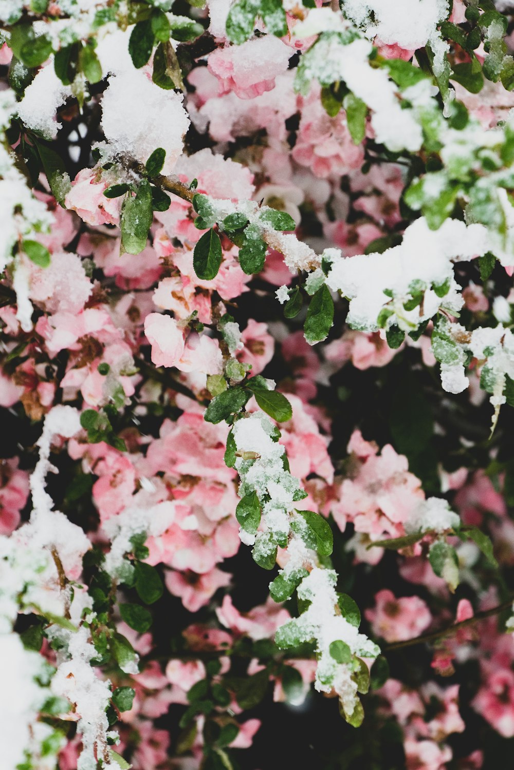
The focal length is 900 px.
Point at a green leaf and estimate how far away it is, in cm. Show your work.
Position in the image: (136, 219)
Endpoints: (130, 253), (144, 179)
Size in pixels = √((144 - 130)² + (253 - 179)²) = 75 px
Physical size ≈ 2.9 cm
Distance = focal length × physical size / size in pixels = 900 × 2.9 / 75 = 34.8 cm
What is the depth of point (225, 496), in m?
0.467
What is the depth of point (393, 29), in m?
0.351
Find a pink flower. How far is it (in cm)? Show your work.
Position in the image: (250, 66)
Endpoints: (216, 76), (292, 52)
Size in pixels = √((292 - 216)² + (76 - 52)²) = 80 px
Physical size ≈ 3.4 cm
Distance = focal length × physical size / size in pixels = 900 × 3.4 / 80 = 38.2 cm
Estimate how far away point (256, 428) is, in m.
0.350
